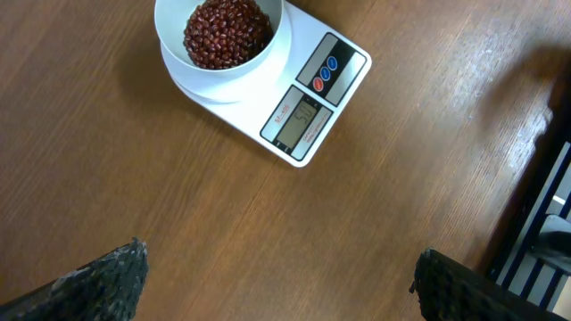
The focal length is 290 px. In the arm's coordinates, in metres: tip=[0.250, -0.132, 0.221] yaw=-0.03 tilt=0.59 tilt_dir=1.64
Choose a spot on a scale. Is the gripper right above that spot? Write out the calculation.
Scale: at (298, 88)
Where the gripper would land: (298, 217)
Gap right in the picture ≈ 0.000 m
Gap up in the picture ≈ 0.142 m
Picture right, in the arm's axes = (cos(yaw), sin(yaw)) = (cos(-0.03), sin(-0.03)) = (1.000, -0.030)
Picture up, in the arm's axes = (-sin(yaw), cos(yaw)) = (0.030, 1.000)
Move = gap right * picture right + gap up * picture up = 0.000 * (1.000, -0.030) + 0.142 * (0.030, 1.000) = (0.004, 0.142) m
Target = tip + move = (0.250, -0.132) + (0.004, 0.142) = (0.254, 0.010) m
Length of the move = sqrt(0.004^2 + 0.142^2) = 0.142 m
Lined up (within 0.02 m)? 0.142 >= 0.02, so no
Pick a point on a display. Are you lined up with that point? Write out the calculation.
Display: at (300, 119)
Where the gripper would land: (298, 217)
Gap right in the picture ≈ 0.002 m
Gap up in the picture ≈ 0.107 m
Picture right, in the arm's axes = (cos(yaw), sin(yaw)) = (cos(-0.03), sin(-0.03)) = (1.000, -0.030)
Picture up, in the arm's axes = (-sin(yaw), cos(yaw)) = (0.030, 1.000)
Move = gap right * picture right + gap up * picture up = 0.002 * (1.000, -0.030) + 0.107 * (0.030, 1.000) = (0.005, 0.107) m
Target = tip + move = (0.250, -0.132) + (0.005, 0.107) = (0.255, -0.025) m
Length of the move = sqrt(0.005^2 + 0.107^2) = 0.107 m
Lined up (within 0.02 m)? 0.107 >= 0.02, so no
